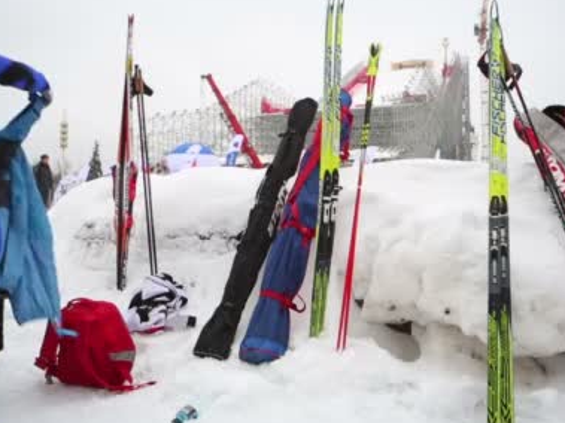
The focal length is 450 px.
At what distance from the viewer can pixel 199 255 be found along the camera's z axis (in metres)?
3.87

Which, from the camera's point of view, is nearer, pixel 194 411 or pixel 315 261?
pixel 194 411

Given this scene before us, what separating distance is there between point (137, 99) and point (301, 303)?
2.69 meters

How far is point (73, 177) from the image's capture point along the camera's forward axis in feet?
34.4

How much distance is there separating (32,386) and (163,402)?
821mm

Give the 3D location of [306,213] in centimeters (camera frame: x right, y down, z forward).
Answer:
(16, 1, 309)

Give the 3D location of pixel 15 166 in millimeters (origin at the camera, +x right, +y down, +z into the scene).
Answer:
(-1234, -212, 2130)

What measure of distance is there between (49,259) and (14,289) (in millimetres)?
283

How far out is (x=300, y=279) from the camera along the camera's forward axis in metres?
2.98

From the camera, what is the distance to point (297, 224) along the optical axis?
303 centimetres

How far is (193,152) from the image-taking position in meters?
11.0

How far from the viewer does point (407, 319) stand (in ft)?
8.50

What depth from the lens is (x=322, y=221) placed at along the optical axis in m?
2.99

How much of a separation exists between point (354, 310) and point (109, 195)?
3295 millimetres

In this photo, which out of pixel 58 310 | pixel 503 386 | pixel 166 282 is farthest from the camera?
pixel 166 282

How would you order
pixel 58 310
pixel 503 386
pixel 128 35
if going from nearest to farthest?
pixel 503 386 → pixel 58 310 → pixel 128 35

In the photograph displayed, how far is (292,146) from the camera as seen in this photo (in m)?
3.54

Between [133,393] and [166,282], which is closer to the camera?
[133,393]

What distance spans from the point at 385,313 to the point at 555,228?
1037 millimetres

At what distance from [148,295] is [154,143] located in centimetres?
1365

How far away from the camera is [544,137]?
107 inches

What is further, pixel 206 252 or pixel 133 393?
pixel 206 252

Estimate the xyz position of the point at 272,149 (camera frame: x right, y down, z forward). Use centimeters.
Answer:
(-36, -221, 1614)
